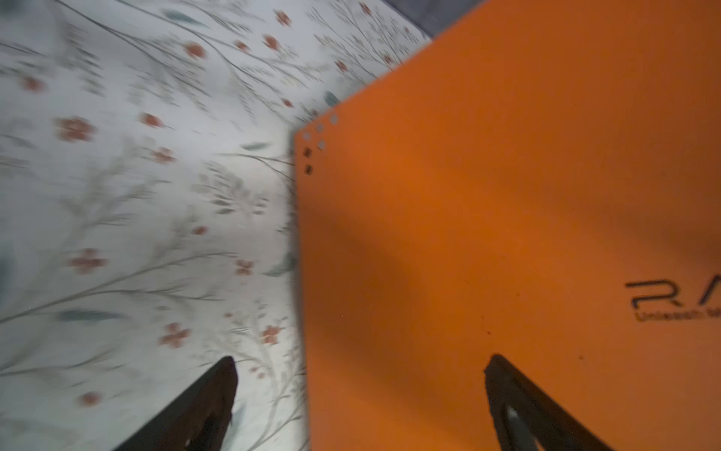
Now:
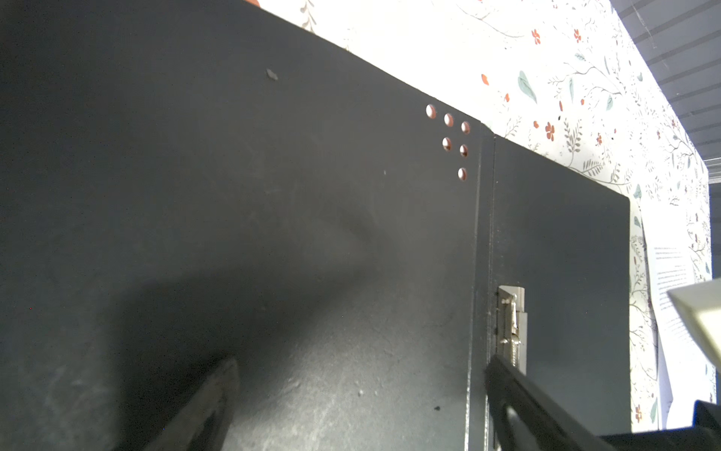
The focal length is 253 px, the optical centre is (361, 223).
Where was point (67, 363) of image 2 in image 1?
out of view
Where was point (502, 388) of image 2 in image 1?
on the gripper
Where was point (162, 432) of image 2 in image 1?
on the gripper
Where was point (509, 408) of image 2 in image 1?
on the gripper
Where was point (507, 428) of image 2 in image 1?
on the gripper
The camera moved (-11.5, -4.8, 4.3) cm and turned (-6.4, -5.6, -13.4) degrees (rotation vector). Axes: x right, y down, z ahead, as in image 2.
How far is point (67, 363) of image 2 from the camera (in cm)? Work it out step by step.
Match in image 1: out of view, so can't triangulate
Estimated depth ≈ 8.2 cm
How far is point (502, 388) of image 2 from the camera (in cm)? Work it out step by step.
Match in image 1: it moves with the camera, so can't triangulate
Estimated depth ≈ 8.4 cm
